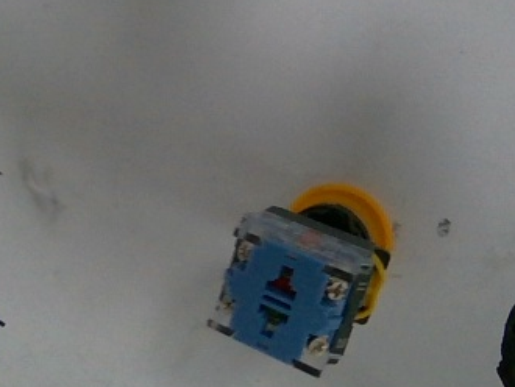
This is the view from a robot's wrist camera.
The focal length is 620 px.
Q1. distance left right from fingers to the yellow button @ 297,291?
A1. Right: 1.9 cm

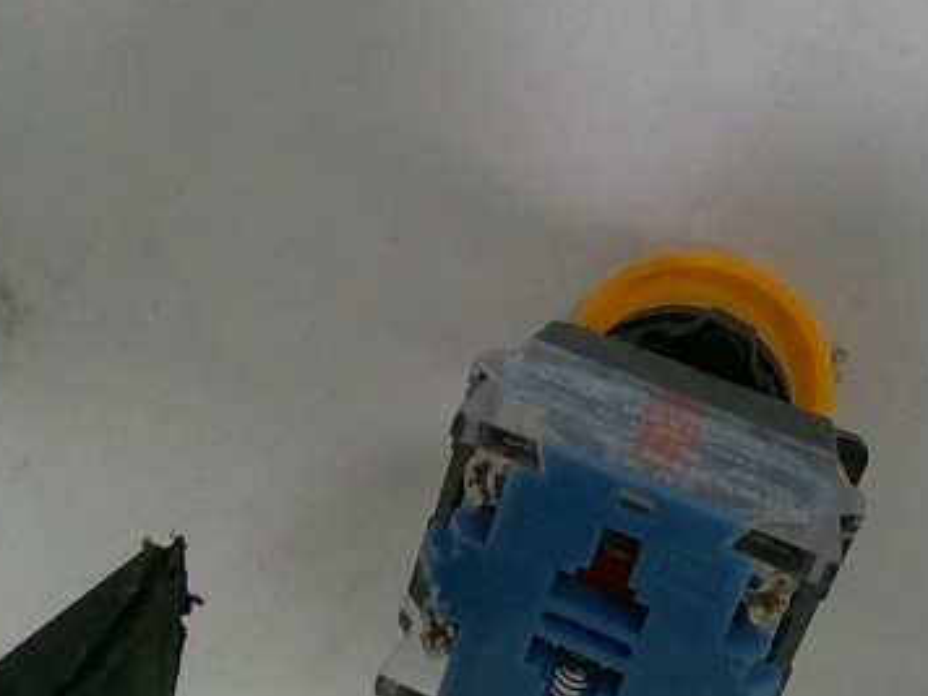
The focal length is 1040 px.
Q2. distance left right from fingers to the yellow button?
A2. Right: 0.2 cm

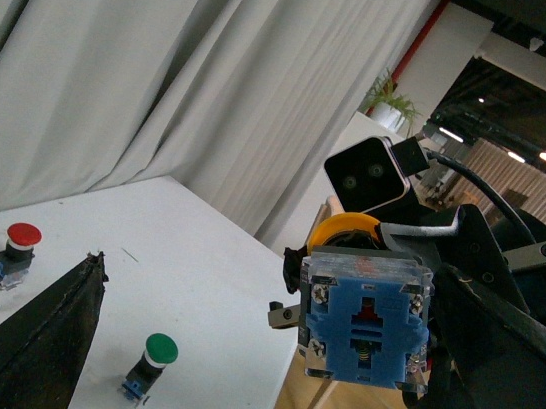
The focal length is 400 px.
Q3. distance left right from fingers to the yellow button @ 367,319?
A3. Right: 2.7 cm

